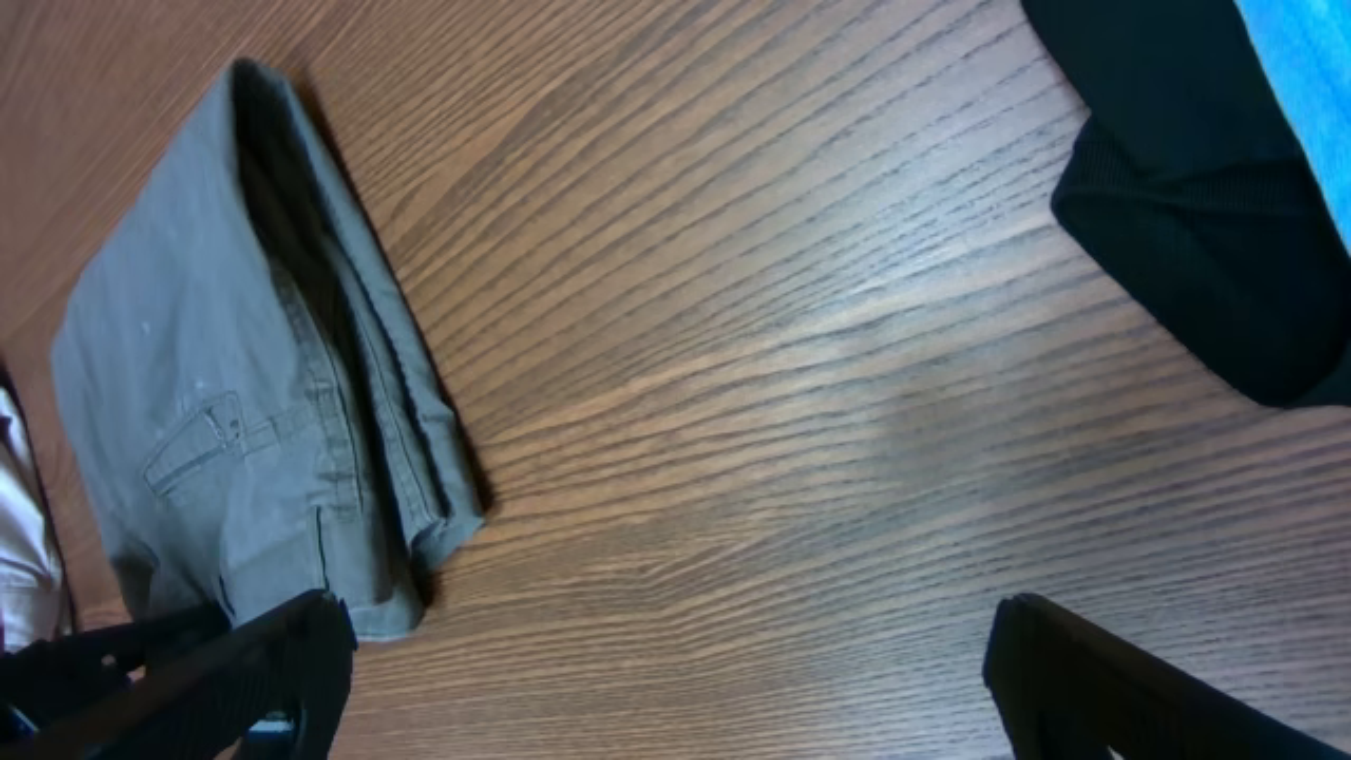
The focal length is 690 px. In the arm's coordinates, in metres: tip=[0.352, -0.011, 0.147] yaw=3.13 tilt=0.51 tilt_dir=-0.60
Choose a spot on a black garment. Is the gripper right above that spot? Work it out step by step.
Black garment: at (1185, 201)
Going straight down, the gripper lands at: (864, 415)
Gap right in the image ≈ 0.081 m
Gap up in the image ≈ 0.067 m
Image right, in the arm's axes = (cos(yaw), sin(yaw)) = (cos(3.13), sin(3.13)) = (-1.000, 0.012)
Image up, in the arm's axes = (-sin(yaw), cos(yaw)) = (-0.012, -1.000)
Move = gap right × image right + gap up × image up = 0.081 × (-1.000, 0.012) + 0.067 × (-0.012, -1.000) = (-0.082, -0.066) m
Goal = tip + move = (0.352, -0.011) + (-0.082, -0.066) = (0.270, -0.077) m
Distance to move = √((-0.082)² + (-0.066)²) = 0.105 m
Lined up (within 0.02 m)? 0.105 ≥ 0.02, so no
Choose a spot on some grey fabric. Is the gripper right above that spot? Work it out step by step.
Grey fabric: at (260, 421)
Going straight down, the gripper lands at: (864, 415)
Gap right in the image ≈ -0.286 m
Gap up in the image ≈ -0.025 m
Image right, in the arm's axes = (cos(yaw), sin(yaw)) = (cos(3.13), sin(3.13)) = (-1.000, 0.012)
Image up, in the arm's axes = (-sin(yaw), cos(yaw)) = (-0.012, -1.000)
Move = gap right × image right + gap up × image up = -0.286 × (-1.000, 0.012) + (-0.025) × (-0.012, -1.000) = (0.286, 0.022) m
Goal = tip + move = (0.352, -0.011) + (0.286, 0.022) = (0.638, 0.011) m
Distance to move = √(0.286² + 0.022²) = 0.287 m
Lined up (within 0.02 m)? 0.287 ≥ 0.02, so no
